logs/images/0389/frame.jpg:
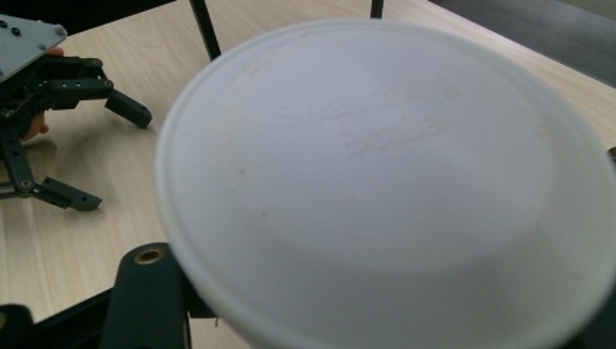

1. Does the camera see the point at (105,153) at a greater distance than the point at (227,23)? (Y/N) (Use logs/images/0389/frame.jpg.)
N
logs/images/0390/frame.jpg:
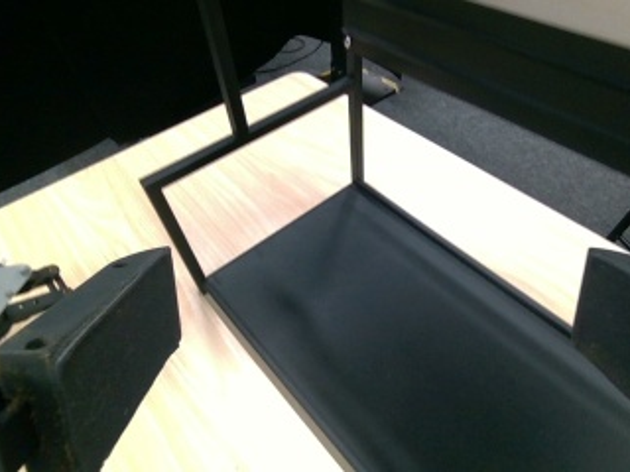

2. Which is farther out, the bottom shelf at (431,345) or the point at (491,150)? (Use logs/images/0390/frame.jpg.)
point at (491,150)
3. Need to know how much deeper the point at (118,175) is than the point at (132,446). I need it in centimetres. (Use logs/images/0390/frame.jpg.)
20.8
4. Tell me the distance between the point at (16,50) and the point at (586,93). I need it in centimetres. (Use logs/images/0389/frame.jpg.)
46.5
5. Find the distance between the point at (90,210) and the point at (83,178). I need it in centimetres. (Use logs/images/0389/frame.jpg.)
4.4
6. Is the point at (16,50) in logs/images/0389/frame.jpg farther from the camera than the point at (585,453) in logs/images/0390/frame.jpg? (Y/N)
N
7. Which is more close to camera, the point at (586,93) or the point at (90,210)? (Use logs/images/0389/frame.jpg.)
point at (90,210)
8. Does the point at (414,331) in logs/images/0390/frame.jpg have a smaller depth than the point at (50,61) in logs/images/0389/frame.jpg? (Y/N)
N
